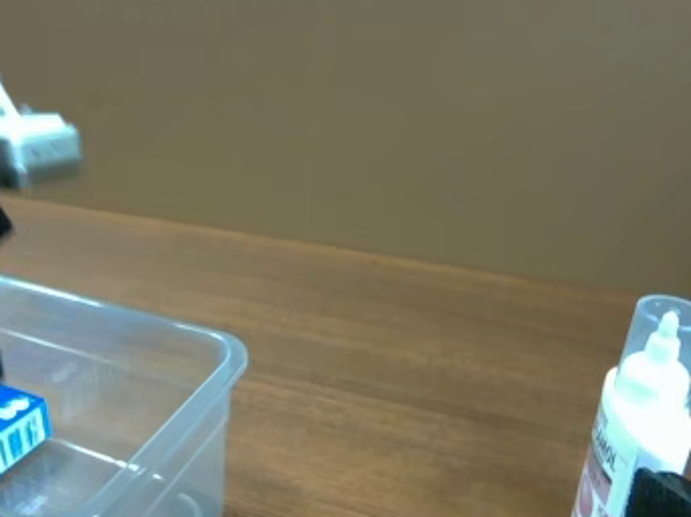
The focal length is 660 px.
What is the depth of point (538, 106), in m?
0.56
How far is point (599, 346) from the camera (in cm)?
51.1
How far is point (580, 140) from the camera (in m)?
0.56
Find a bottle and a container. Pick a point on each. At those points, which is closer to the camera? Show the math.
Bottle: pixel (643, 433), depth ≈ 26.6 cm
Container: pixel (114, 493), depth ≈ 21.8 cm
Compare the depths: 21.8 < 26.6
Answer: container
